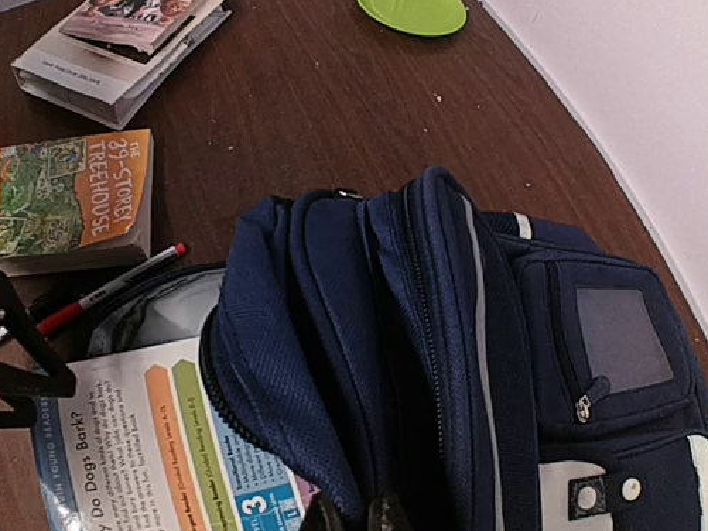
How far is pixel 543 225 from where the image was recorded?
1.186ft

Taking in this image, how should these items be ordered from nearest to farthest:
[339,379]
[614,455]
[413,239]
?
[339,379] → [413,239] → [614,455]

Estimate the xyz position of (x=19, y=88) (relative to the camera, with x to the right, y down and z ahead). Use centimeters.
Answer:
(-38.3, -20.1, 42.9)

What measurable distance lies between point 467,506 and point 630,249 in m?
0.471

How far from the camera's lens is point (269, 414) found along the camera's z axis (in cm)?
9.4

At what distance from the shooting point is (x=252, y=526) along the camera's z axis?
0.845ft

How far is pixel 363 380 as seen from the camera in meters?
0.105

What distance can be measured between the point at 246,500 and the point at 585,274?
0.282 m

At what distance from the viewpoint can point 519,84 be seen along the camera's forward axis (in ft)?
1.811

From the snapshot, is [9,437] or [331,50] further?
[331,50]

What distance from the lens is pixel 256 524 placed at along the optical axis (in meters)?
0.259

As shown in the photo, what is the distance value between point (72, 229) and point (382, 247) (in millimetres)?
317

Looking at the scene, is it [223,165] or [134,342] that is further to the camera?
[223,165]

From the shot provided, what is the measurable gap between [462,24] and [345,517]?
61.7 cm

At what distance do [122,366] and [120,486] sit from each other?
7.9 cm

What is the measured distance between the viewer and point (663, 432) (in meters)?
0.274

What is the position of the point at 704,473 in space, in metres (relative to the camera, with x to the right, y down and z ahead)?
(0.254, 0.152, 0.260)

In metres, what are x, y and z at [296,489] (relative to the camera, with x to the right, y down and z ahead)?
(-0.036, 0.139, 0.274)

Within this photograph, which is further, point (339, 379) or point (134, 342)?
point (134, 342)

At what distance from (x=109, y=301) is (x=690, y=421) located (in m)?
0.461

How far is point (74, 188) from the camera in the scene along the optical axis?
0.366 metres

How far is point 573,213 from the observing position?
1.561ft

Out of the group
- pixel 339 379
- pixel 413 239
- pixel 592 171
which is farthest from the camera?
pixel 592 171
